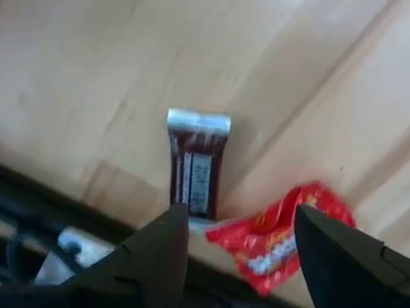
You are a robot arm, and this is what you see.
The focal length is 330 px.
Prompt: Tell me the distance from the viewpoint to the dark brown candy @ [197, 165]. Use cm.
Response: Roughly 16.6 centimetres.

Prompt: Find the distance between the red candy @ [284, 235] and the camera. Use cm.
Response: Roughly 17.8 centimetres.

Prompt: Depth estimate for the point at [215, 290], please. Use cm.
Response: Roughly 20.3 centimetres.

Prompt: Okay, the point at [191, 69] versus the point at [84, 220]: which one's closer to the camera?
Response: The point at [191, 69].

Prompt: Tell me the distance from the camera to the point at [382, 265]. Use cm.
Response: Roughly 6.4 centimetres.

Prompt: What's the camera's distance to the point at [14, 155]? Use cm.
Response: Roughly 17.9 centimetres.

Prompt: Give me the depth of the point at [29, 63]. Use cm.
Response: Roughly 15.5 centimetres.

